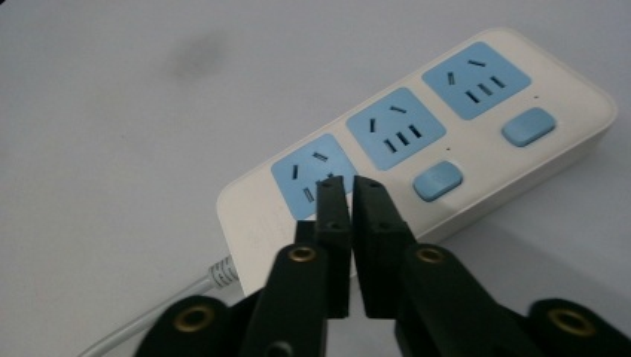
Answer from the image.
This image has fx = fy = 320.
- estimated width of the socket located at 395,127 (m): 0.033
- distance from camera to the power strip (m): 0.134
